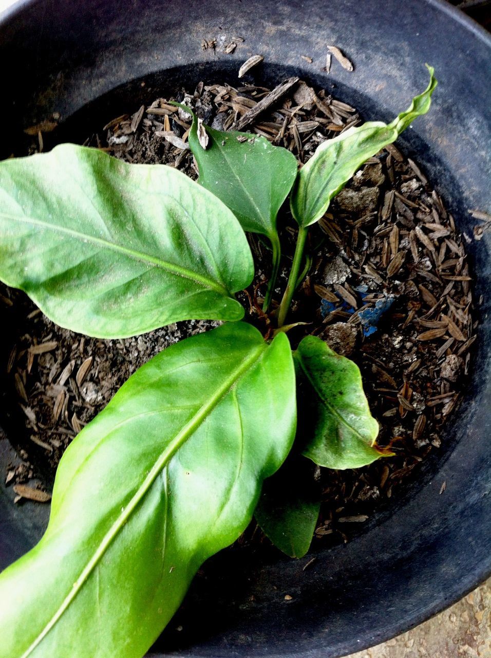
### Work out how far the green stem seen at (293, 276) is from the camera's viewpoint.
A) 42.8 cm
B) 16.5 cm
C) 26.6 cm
C

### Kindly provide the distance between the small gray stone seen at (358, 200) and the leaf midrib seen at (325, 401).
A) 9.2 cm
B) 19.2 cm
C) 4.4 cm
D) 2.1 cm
A

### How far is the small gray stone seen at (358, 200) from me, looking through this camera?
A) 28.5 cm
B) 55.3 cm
A

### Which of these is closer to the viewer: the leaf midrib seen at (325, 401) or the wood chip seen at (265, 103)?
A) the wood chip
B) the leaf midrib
B

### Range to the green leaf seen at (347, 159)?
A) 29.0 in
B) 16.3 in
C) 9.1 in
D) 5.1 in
C

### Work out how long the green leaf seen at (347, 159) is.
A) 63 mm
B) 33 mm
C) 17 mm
A

